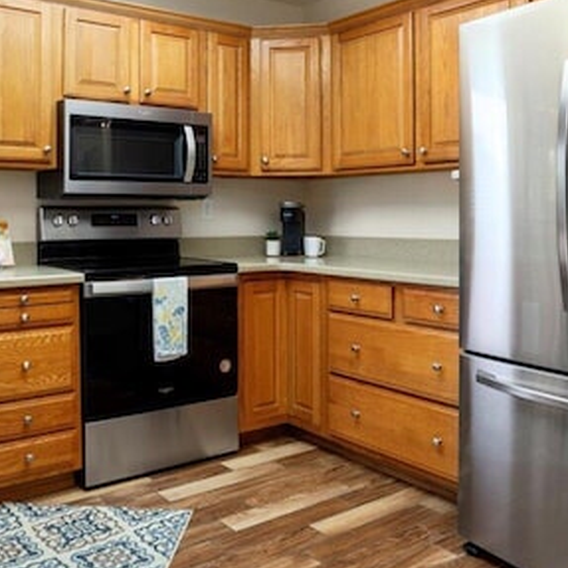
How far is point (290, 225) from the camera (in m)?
3.88
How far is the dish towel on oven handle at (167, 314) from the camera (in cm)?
301.0
